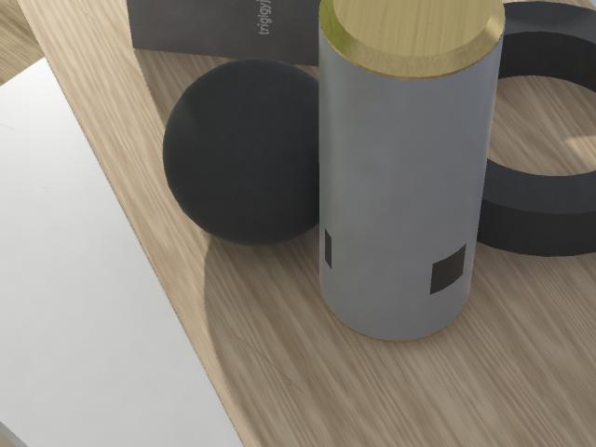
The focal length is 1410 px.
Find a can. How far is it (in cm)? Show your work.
Pixel: (403, 157)
Edges: (319, 171), (484, 171)
Size in the image = 484 - 319 = 165 px
True size: about 5.1 cm
Depth = focal length * true size / size in the image = 1410 * 5.1 / 165 = 43.6 cm
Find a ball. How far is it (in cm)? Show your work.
Pixel: (247, 152)
Edges: (240, 59), (240, 244)
Size in the image = 244 - 59 = 185 px
True size: about 6.4 cm
Depth = focal length * true size / size in the image = 1410 * 6.4 / 185 = 48.8 cm
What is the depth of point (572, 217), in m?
0.49
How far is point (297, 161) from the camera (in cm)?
46.9
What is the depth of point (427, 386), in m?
0.47
